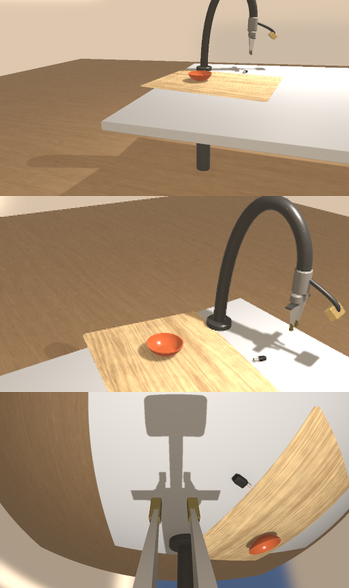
depth at the surface at 171,518 - 30 centimetres
camera distance the surface at 45,438 minus the plug at pixel 242,482 - 55 centimetres
range to the surface at 159,496 - 25 centimetres
depth separation the surface at 190,414 to the bowl at pixel 264,545 - 24 centimetres
